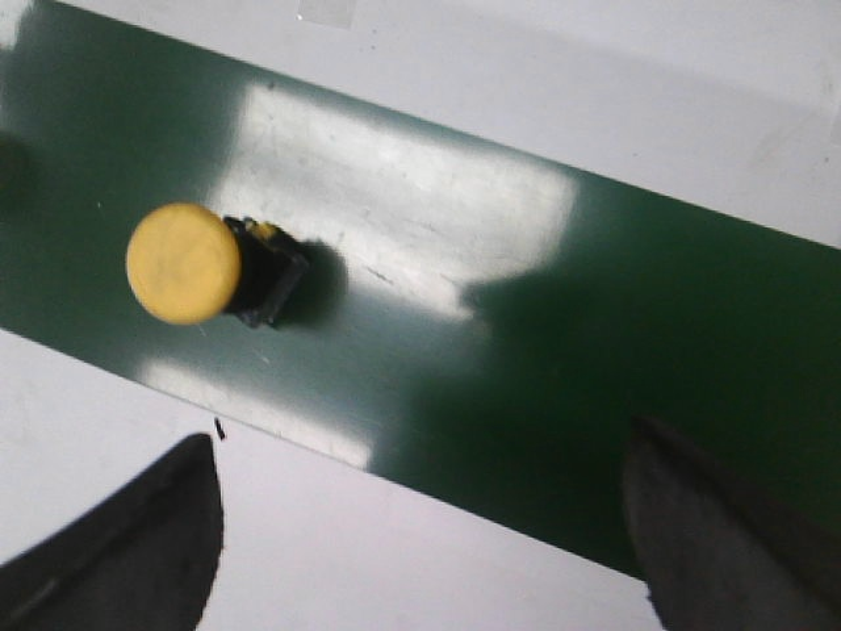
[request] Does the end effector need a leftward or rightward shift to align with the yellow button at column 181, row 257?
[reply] The yellow button at column 181, row 257? left.
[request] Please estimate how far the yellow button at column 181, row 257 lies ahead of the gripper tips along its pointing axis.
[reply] About 3.9in along the axis.
